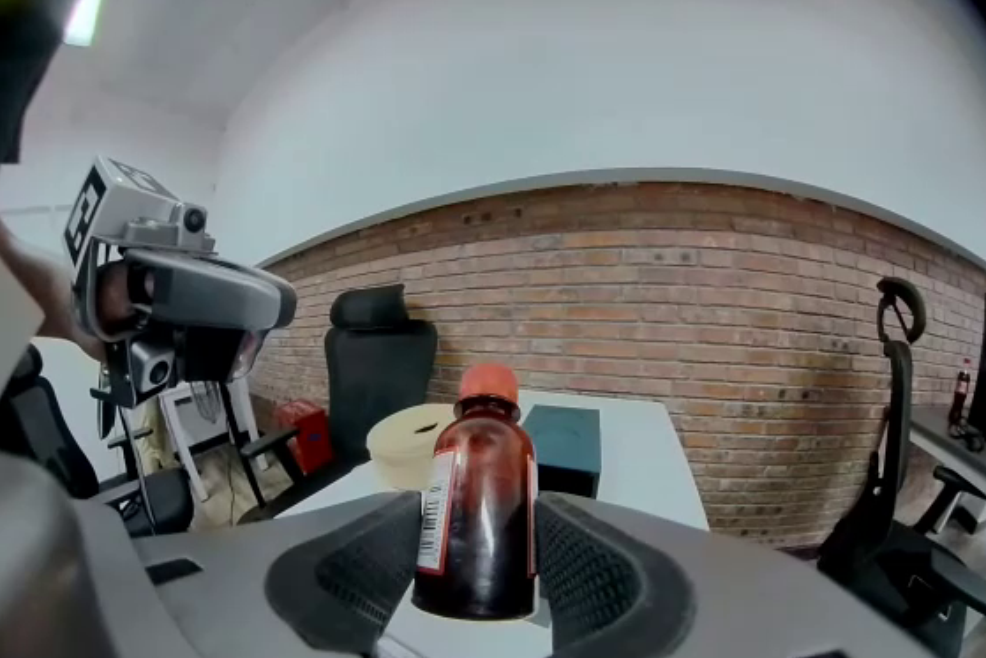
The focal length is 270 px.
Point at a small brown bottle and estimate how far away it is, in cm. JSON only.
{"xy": [477, 505], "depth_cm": 10.2}
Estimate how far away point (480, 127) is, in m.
0.70
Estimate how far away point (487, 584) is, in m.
0.09
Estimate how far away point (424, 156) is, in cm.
79.6
